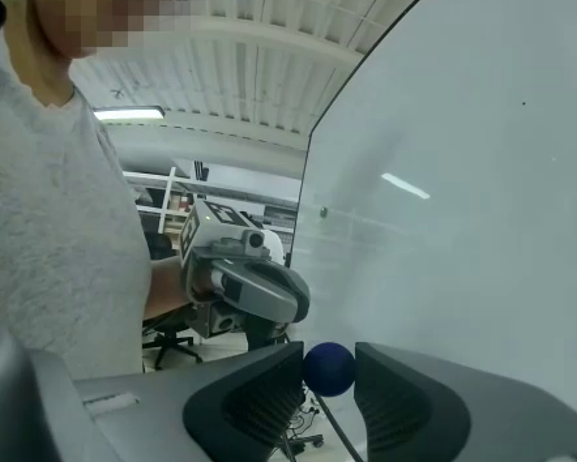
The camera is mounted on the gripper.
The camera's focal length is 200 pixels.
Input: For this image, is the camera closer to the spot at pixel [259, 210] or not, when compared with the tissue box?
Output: I can't see the tissue box here.
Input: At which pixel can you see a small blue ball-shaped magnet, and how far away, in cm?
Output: [329, 367], 8 cm
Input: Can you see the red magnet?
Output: No
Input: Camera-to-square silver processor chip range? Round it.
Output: I'd need a view that shows the square silver processor chip, and this one doesn't.
